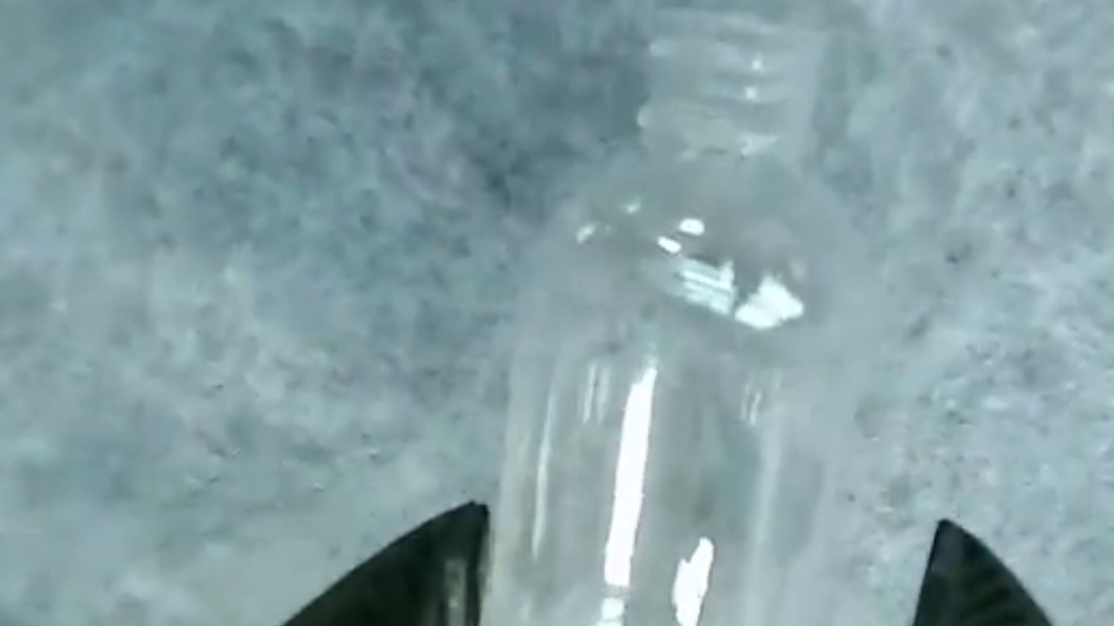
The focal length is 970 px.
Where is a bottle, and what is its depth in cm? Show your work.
Position in the image: (688, 349)
Opposite edges: (508, 431), (826, 475)
Apparent size = √((826 - 508)² + (475 - 431)²) = 321 px
Real size ≈ 4.9 cm
Distance = focal length × real size / apparent size = 970 × 4.9 / 321 = 14.8 cm
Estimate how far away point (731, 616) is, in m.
0.157
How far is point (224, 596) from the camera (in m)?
0.156
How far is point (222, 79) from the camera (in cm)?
12.6
